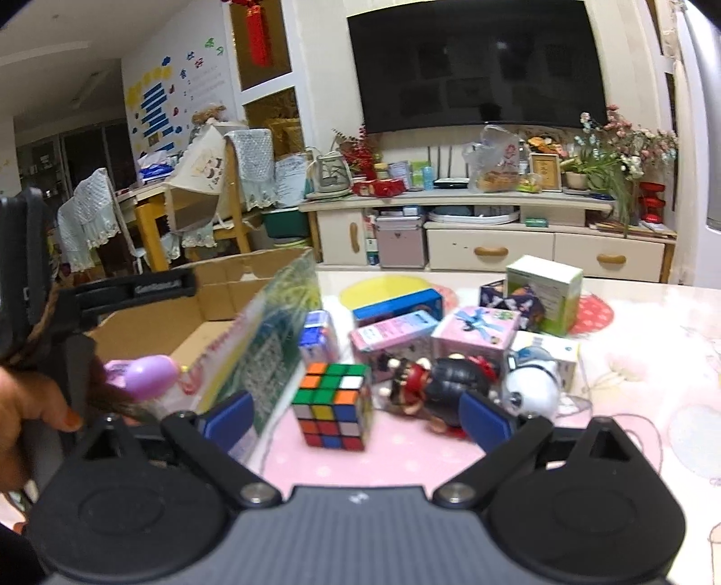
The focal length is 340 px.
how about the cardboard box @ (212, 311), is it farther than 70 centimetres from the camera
no
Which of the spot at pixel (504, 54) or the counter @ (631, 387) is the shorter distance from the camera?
counter @ (631, 387)
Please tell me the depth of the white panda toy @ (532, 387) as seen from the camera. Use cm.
20.7
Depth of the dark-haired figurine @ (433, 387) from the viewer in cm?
23.6
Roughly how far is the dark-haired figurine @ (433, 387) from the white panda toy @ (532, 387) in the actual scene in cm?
7.2
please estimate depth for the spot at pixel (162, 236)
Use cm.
154.0
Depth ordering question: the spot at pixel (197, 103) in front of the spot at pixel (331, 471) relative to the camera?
no
